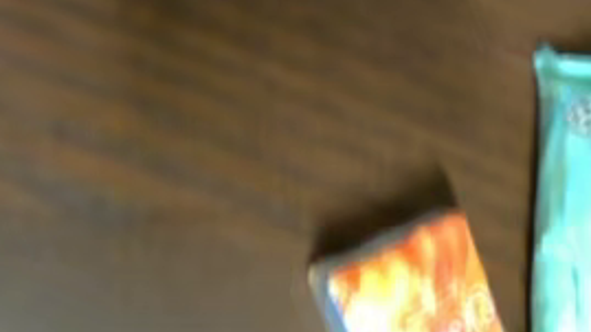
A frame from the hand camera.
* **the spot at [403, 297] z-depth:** 0.220 m
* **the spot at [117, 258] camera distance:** 0.230 m
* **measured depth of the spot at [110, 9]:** 0.232 m
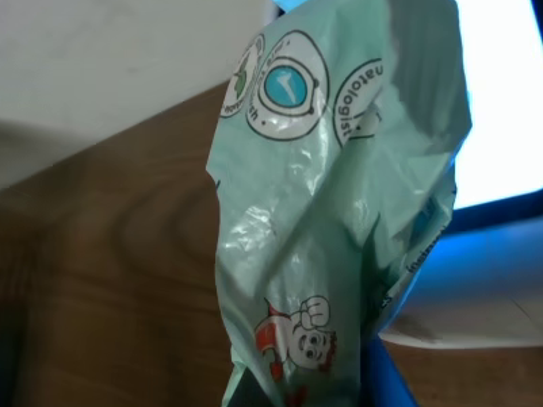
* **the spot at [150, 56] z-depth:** 0.301 m
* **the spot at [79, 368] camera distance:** 0.348 m
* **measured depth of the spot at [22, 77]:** 0.352 m
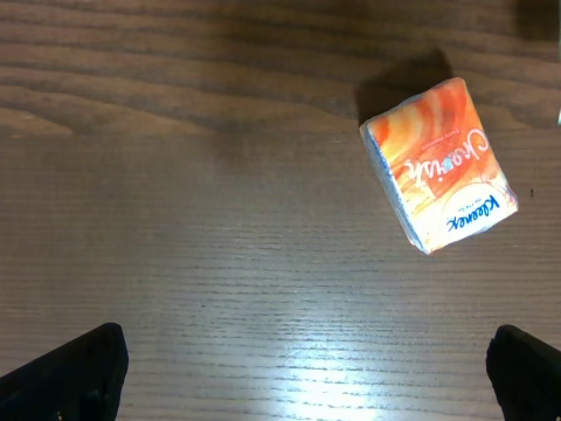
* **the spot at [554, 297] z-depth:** 0.212 m
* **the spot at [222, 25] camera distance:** 0.201 m
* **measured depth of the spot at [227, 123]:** 0.208 m
